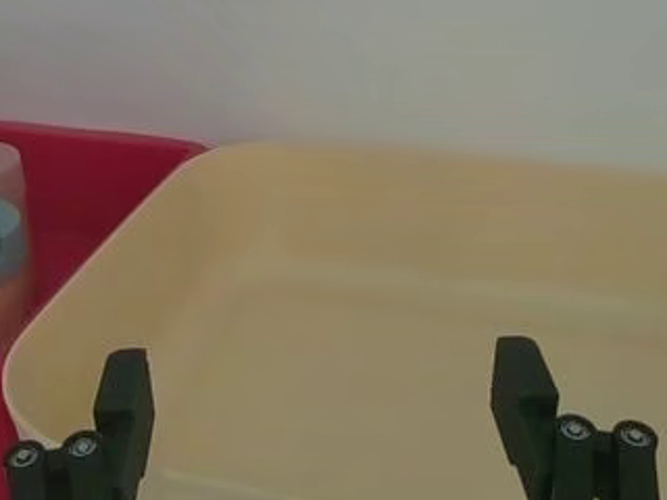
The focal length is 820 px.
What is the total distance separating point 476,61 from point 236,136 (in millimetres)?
141

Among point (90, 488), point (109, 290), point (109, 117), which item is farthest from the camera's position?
point (109, 117)

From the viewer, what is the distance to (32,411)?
0.893ft

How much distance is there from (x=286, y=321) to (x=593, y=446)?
0.946ft

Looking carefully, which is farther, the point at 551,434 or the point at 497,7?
the point at 497,7

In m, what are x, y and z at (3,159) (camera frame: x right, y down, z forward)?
(-0.165, -0.045, 0.399)

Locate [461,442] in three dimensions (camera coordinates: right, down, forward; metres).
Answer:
(0.055, 0.083, 0.367)

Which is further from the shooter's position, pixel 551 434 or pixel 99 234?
pixel 99 234

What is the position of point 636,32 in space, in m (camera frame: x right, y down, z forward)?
(0.146, -0.105, 0.395)

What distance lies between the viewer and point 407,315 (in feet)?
1.436

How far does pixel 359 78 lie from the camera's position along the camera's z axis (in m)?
0.436

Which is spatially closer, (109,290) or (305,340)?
(109,290)

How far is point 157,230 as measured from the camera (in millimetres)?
382

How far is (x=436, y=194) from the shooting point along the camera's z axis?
43.7cm

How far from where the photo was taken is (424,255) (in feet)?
1.480

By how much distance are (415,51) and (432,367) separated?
0.161m

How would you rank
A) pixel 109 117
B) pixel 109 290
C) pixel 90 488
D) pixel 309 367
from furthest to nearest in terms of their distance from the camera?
pixel 109 117
pixel 309 367
pixel 109 290
pixel 90 488

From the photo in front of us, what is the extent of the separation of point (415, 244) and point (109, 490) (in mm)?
323

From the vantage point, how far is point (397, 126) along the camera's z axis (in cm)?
44.4

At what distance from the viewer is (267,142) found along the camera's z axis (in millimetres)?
441

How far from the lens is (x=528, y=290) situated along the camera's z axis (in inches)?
17.57

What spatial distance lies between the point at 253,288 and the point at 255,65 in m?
0.123

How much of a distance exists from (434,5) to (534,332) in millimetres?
174
